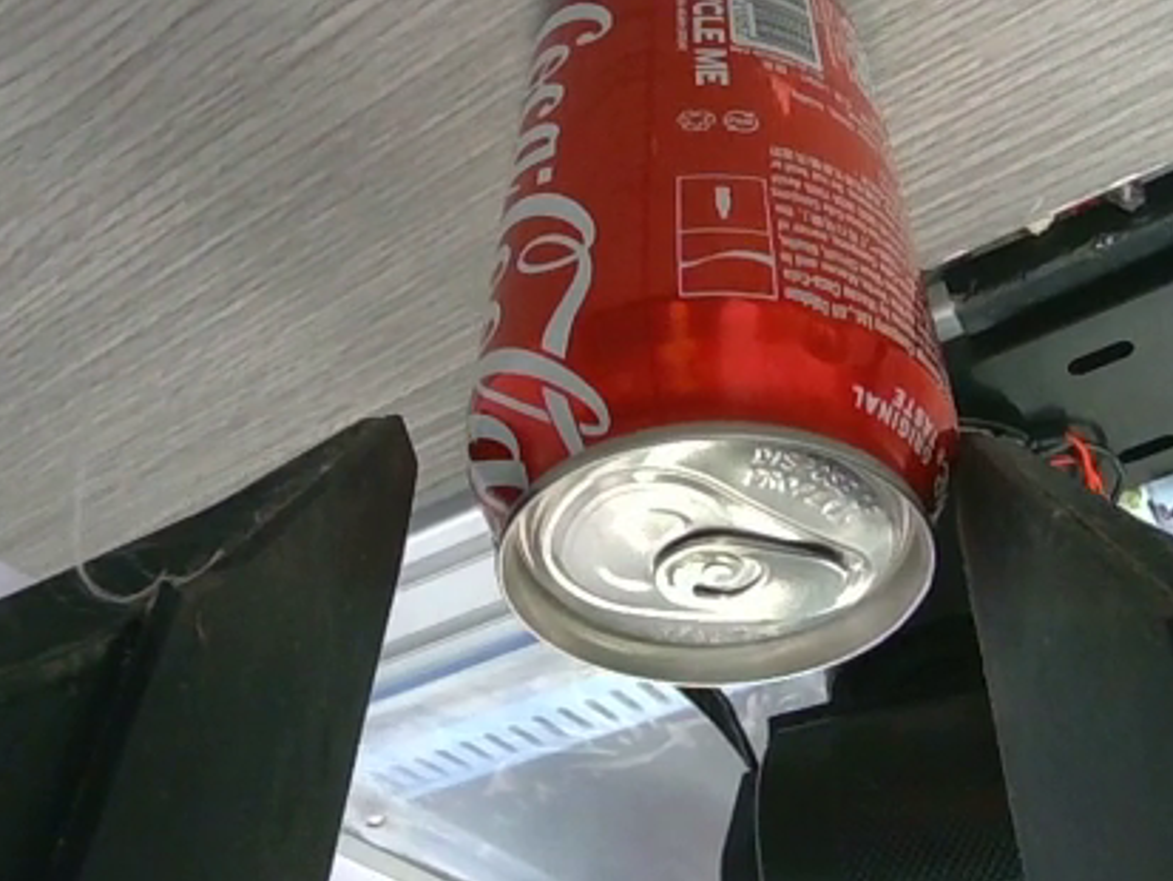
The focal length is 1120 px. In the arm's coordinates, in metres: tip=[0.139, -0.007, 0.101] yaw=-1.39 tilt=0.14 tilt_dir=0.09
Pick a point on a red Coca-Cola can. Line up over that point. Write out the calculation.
Red Coca-Cola can: pixel (714, 424)
Going straight down, the gripper lands at: (682, 73)
Gap right in the image ≈ 0.004 m
Gap up in the image ≈ 0.025 m (as if seen from straight overhead; perspective puts the point's pixel below the landing spot)
Image right, in the arm's axes = (cos(yaw), sin(yaw)) = (cos(-1.39), sin(-1.39)) = (0.180, -0.984)
Image up, in the arm's axes = (-sin(yaw), cos(yaw)) = (0.984, 0.180)
Move = gap right × image right + gap up × image up = 0.004 × (0.180, -0.984) + 0.025 × (0.984, 0.180) = (0.025, 0.001) m
Goal = tip + move = (0.139, -0.007) + (0.025, 0.001) = (0.164, -0.006) m
Distance to move = √(0.025² + 0.001²) = 0.025 m
Lined up already (within 0.02 m)? 0.025 ≥ 0.02, so no
